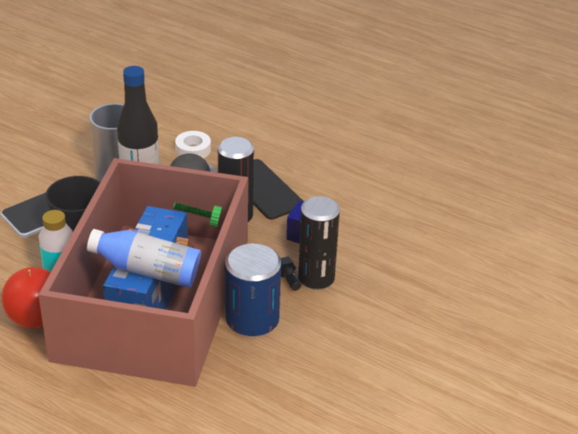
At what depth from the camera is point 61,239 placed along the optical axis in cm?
153.8

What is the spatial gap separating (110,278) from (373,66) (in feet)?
2.67

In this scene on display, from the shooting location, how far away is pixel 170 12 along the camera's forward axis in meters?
2.22

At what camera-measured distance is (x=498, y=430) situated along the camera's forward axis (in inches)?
55.23

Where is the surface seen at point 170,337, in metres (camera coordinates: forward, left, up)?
(1.397, 0.148, -0.150)

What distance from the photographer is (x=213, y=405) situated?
1.42 m

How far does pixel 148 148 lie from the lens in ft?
5.45

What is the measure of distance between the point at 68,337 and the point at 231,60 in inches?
31.74

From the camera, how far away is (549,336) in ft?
5.04

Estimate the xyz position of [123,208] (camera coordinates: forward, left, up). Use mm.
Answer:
(1671, 248, 12)

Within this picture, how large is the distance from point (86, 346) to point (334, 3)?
1.08m

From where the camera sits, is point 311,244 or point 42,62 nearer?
point 311,244

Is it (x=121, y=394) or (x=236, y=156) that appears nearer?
(x=121, y=394)

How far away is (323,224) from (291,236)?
16.3 cm

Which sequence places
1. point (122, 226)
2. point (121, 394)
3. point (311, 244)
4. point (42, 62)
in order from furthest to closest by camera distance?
point (42, 62), point (122, 226), point (311, 244), point (121, 394)

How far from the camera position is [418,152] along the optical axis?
1867mm

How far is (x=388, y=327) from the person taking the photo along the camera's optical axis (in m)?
1.54
